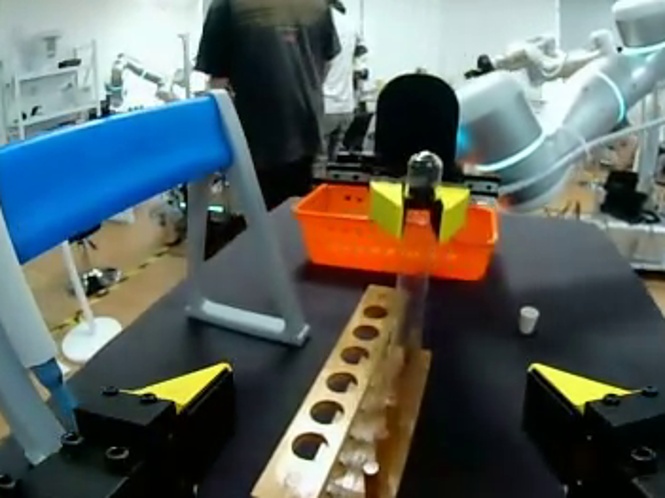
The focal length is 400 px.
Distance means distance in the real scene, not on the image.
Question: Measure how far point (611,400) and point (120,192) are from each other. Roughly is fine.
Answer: 29 cm

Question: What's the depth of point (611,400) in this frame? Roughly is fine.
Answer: 7 cm

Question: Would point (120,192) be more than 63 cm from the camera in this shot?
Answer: no

